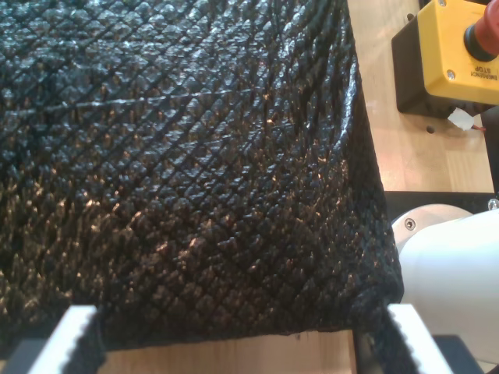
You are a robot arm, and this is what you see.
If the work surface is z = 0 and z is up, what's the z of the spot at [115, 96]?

95 mm.

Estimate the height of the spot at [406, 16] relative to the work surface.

0 mm.

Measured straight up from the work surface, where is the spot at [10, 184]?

96 mm.

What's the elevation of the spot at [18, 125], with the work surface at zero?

95 mm.

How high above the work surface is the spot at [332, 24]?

80 mm.

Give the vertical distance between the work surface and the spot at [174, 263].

100 mm.

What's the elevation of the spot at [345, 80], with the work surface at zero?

83 mm.

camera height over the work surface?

305 mm.

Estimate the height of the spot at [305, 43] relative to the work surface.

86 mm.

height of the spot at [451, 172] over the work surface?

0 mm.

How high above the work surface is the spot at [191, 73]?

93 mm.

